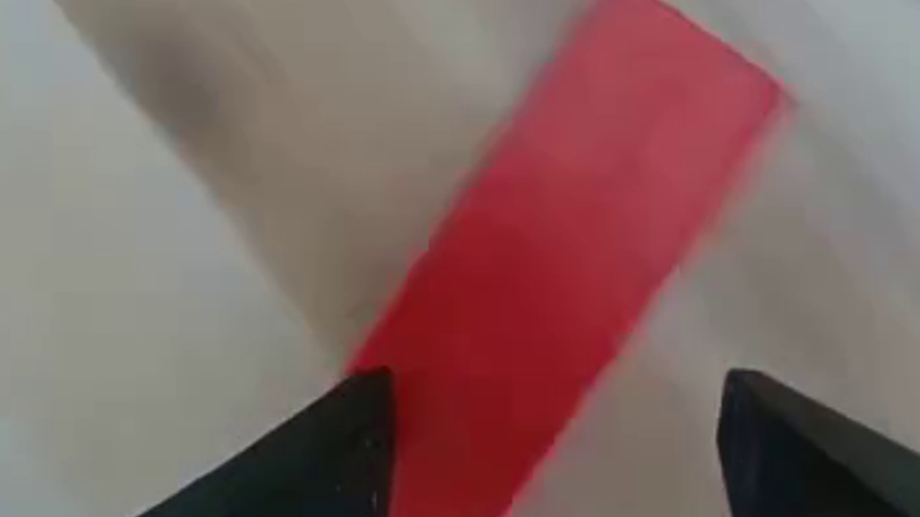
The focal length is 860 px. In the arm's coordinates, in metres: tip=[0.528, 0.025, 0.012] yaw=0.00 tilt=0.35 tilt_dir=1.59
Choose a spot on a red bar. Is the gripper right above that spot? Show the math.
Red bar: at (565, 288)
Spot straight below the gripper: (564, 406)
Error right in the image: about 0.000 m
Error up in the image: about 0.016 m
Image right, in the arm's axes = (cos(yaw), sin(yaw)) = (cos(0.00), sin(0.00)) = (1.000, 0.000)
Image up, in the arm's axes = (-sin(yaw), cos(yaw)) = (0.000, 1.000)
Move = error right * image right + error up * image up = 0.000 * (1.000, 0.000) + 0.016 * (0.000, 1.000) = (0.000, 0.016) m
Goal = tip + move = (0.528, 0.025) + (0.000, 0.016) = (0.528, 0.041) m
Distance to move = sqrt(0.000^2 + 0.016^2) = 0.016 m
Lined up (within 0.02 m)? 0.016 < 0.02, so yes
